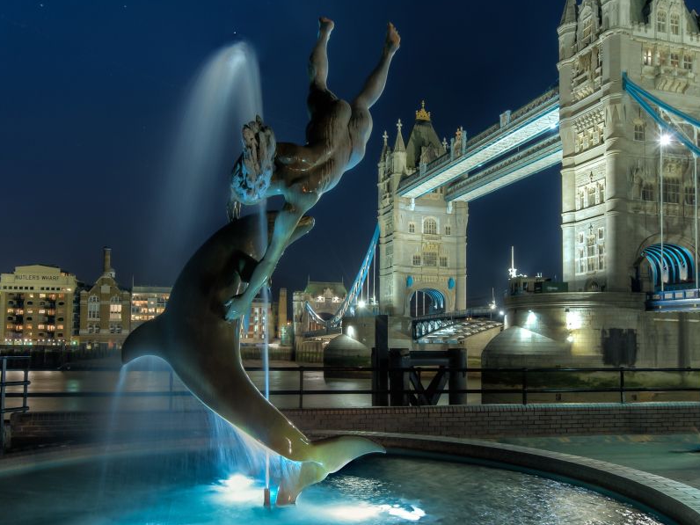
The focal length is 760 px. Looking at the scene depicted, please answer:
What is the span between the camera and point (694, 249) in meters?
42.1

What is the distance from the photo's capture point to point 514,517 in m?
5.78

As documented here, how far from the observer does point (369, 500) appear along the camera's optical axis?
655cm

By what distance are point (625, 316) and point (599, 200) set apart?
8.31 metres

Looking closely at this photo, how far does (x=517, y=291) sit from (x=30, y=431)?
1433 inches

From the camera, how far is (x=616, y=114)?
41840mm

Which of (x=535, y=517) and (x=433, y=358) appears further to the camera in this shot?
(x=433, y=358)

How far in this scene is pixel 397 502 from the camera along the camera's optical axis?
21.1 ft

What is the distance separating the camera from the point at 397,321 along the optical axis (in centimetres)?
7160

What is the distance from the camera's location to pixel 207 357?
20.4 ft

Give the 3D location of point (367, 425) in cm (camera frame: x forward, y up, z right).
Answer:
(1068, -229, 25)

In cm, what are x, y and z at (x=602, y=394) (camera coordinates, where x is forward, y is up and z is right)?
(3303, -588, 1125)

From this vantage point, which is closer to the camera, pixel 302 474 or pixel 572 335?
pixel 302 474

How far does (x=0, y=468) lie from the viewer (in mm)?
7648

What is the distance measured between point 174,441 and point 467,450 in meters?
3.34

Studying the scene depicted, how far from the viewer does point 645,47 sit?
42.9 m

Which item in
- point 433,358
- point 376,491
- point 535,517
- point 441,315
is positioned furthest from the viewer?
point 441,315

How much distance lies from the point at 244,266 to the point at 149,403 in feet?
76.1

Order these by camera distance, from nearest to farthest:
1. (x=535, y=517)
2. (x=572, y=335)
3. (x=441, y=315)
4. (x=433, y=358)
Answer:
(x=535, y=517), (x=433, y=358), (x=572, y=335), (x=441, y=315)

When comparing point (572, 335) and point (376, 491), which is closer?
point (376, 491)

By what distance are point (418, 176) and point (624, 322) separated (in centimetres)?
4211

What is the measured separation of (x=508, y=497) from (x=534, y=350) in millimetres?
33616

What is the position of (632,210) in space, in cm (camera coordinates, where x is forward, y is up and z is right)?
(4184, 294, 1598)
